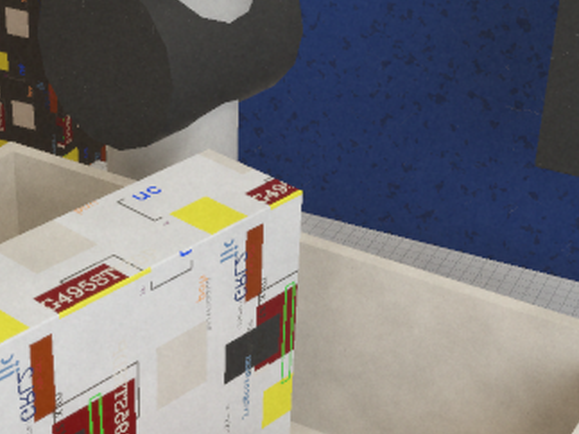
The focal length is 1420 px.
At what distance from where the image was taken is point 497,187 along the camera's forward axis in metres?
1.14

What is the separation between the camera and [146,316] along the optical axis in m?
0.62

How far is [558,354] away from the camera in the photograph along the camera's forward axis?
68.7 cm

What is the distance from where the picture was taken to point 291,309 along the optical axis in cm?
71.0
